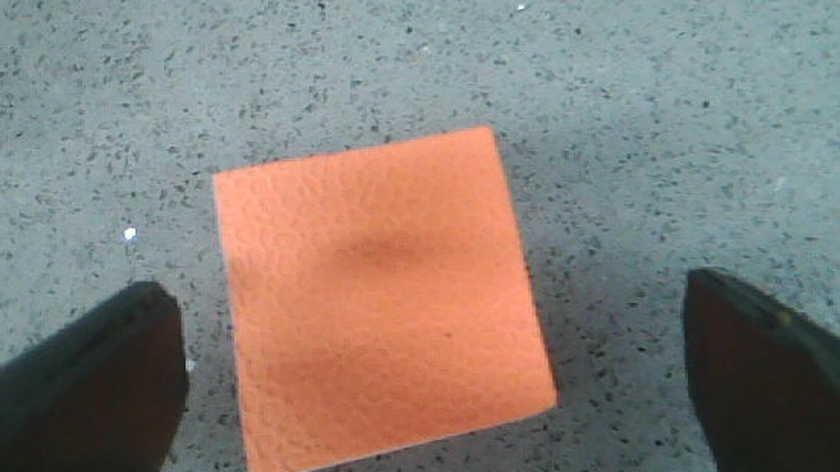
how wide the orange cube is? roughly 5.7 cm
